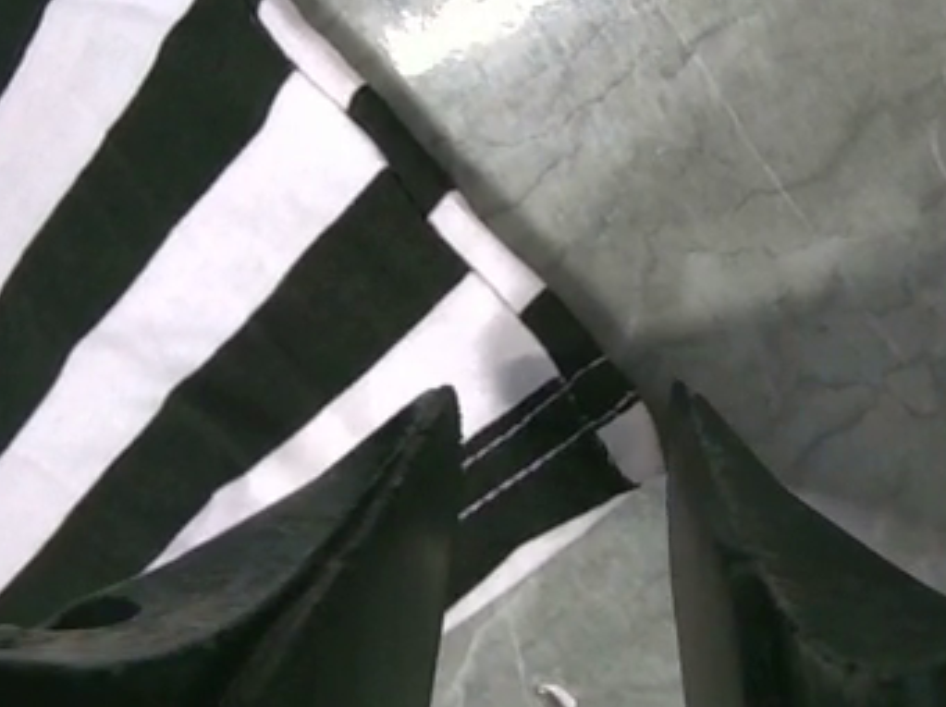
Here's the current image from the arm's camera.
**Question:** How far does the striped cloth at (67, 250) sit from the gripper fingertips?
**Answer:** 10.0cm

